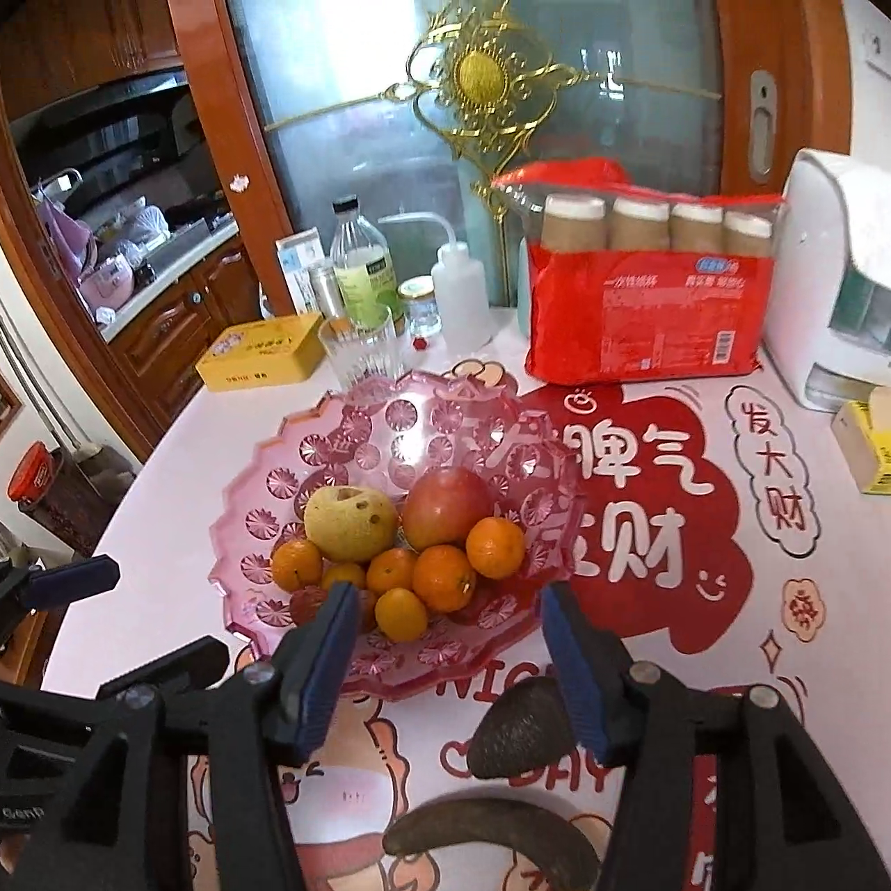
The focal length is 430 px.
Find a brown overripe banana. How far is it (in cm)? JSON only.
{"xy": [498, 839], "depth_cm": 17.7}
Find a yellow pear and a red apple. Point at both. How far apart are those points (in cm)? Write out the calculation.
Yellow pear: at (350, 522), depth ~ 29.4 cm
Red apple: at (446, 508), depth ~ 28.7 cm
Difference across the image ~ 6.9 cm
Depth difference = 29.4 - 28.7 = 0.7 cm
Straight-line distance = sqrt(difference across the image**2 + depth difference**2) = sqrt(6.9**2 + 0.7**2) = 6.9 cm
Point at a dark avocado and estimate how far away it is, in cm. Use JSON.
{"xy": [519, 731], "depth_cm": 20.2}
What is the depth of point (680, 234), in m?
0.309
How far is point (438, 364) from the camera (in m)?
0.495
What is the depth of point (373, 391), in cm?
38.1
